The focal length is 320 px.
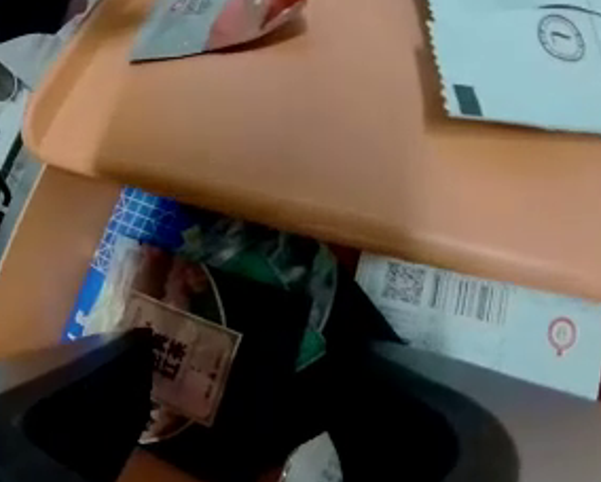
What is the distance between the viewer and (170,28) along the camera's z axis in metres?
0.09

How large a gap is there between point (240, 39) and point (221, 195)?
0.167 ft

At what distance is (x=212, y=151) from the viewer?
0.257 feet

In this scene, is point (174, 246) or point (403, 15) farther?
point (174, 246)

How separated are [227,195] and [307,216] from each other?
0.02 metres

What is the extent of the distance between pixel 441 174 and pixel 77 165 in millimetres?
106

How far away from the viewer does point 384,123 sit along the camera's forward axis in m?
0.07

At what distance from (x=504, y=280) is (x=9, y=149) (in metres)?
2.11

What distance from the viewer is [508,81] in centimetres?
6.0

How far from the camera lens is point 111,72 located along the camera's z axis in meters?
0.09

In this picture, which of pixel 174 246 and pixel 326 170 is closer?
pixel 326 170

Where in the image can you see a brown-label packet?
[183, 366]

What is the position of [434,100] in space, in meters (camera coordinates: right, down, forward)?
(0.033, -0.032, 0.071)

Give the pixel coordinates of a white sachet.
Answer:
[561, 36]

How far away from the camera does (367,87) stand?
0.245 ft

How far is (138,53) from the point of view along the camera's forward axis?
9.2cm

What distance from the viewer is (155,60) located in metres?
0.09

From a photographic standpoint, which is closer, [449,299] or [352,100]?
[352,100]

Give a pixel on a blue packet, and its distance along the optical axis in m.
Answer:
(117, 233), 0.132 m

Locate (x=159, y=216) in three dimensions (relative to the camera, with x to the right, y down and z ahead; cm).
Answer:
(-6.1, -1.0, 13.1)
